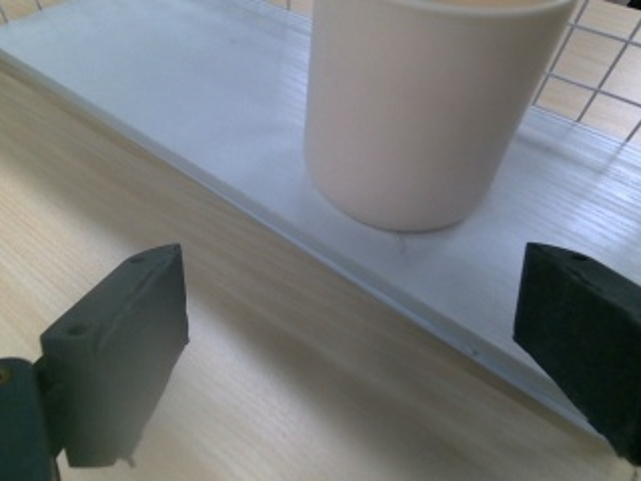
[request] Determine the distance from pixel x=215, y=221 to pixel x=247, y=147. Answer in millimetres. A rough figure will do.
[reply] 40 millimetres
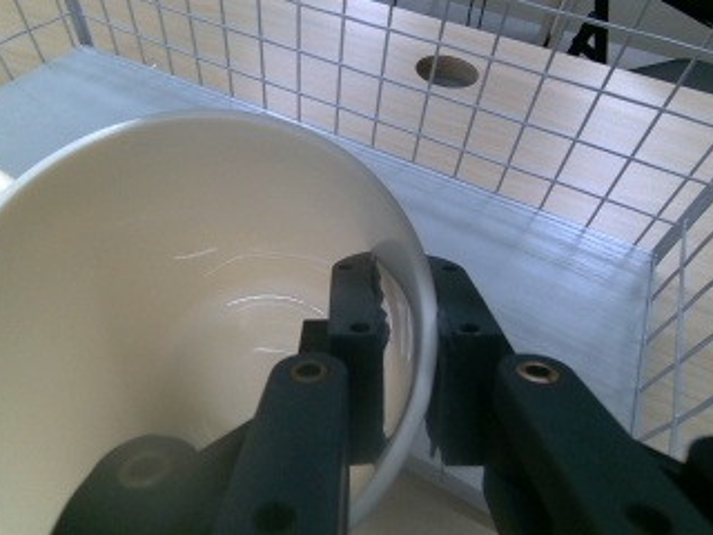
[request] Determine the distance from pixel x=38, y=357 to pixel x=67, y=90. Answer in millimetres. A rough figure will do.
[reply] 253 millimetres
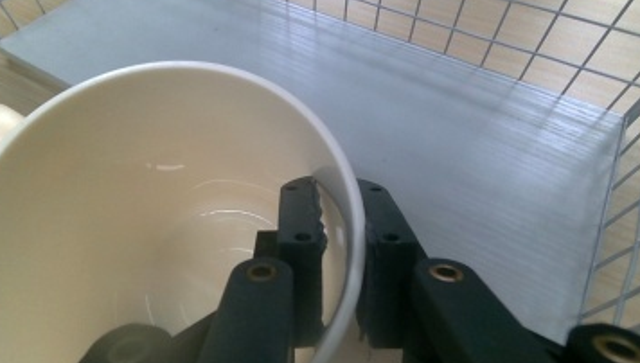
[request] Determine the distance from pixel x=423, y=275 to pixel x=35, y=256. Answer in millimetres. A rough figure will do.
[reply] 115 millimetres
